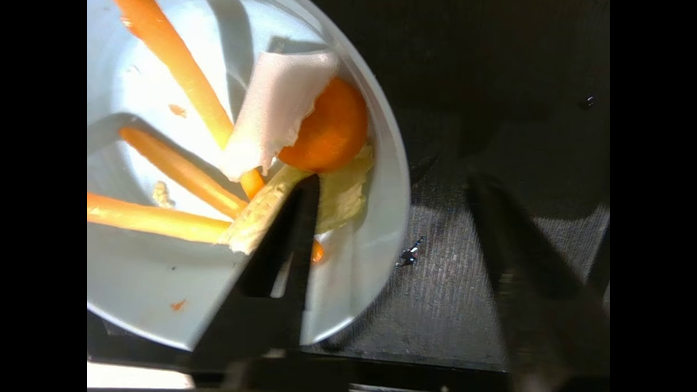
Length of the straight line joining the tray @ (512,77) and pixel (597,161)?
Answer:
4.4 cm
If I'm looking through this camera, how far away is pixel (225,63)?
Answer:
11.9 cm
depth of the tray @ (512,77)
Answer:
11.7 cm
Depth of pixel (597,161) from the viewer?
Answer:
12.4 cm
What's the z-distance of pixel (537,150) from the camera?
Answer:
12.6 cm
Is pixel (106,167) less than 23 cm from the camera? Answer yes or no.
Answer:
yes
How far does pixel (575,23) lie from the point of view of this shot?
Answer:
10.7 cm
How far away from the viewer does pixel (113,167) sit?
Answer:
12.7 cm
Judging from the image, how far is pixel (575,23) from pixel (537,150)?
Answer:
4.1 cm
